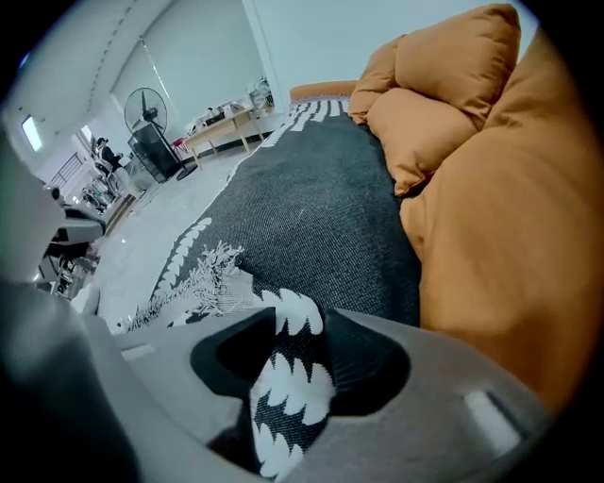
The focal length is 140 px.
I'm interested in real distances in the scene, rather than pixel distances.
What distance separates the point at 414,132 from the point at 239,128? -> 155.5 cm
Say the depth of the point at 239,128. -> 114.7 cm
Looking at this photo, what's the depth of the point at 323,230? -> 16.1 cm
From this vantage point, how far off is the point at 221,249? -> 18.3 cm
